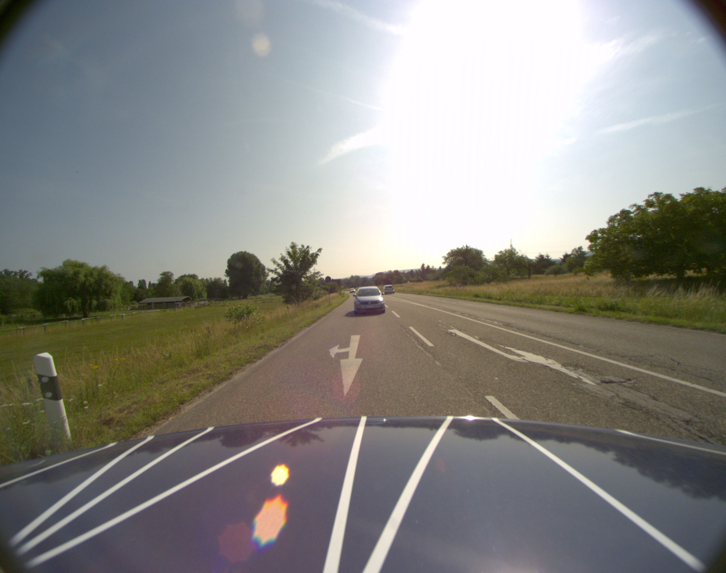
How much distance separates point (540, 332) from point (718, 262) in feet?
75.4

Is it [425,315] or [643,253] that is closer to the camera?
[425,315]

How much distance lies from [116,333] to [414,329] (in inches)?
1401

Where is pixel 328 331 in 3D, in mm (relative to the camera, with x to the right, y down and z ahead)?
(-1432, 1676, 10142)

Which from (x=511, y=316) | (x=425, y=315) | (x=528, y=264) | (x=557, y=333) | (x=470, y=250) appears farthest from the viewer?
(x=470, y=250)

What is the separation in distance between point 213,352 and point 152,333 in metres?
27.5

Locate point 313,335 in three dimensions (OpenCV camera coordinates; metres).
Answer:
(-1.87, 1.69, 9.42)

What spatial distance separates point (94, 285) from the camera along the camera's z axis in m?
57.6

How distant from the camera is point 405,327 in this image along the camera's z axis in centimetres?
1000

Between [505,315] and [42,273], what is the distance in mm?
88395

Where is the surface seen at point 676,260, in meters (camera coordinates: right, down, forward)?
(21.62, -1.96, 17.66)

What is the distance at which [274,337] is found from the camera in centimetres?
924

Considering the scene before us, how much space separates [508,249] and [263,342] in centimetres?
6896

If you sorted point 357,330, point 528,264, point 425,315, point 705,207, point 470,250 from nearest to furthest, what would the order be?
point 357,330 < point 425,315 < point 705,207 < point 528,264 < point 470,250

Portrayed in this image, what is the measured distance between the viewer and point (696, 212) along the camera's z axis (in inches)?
674

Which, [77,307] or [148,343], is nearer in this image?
[148,343]

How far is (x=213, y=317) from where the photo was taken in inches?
1603

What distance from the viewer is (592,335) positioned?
710 cm

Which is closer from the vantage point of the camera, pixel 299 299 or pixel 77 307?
pixel 299 299

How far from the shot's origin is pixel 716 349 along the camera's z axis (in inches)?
210

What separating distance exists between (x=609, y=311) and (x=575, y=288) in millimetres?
12223

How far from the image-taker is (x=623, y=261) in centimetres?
2110

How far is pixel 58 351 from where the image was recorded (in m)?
20.0
